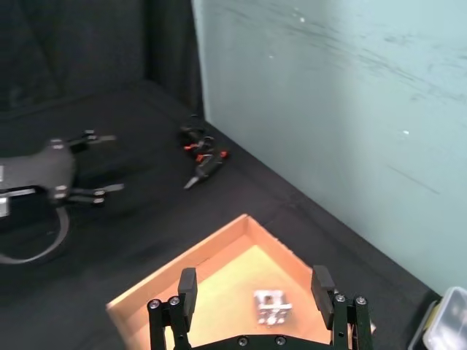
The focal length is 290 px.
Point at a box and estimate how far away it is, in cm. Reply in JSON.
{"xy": [230, 292], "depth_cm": 35.6}
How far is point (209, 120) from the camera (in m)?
1.14
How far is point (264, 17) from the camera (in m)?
0.73
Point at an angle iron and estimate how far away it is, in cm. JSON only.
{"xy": [271, 307], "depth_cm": 30.6}
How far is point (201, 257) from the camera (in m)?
0.38
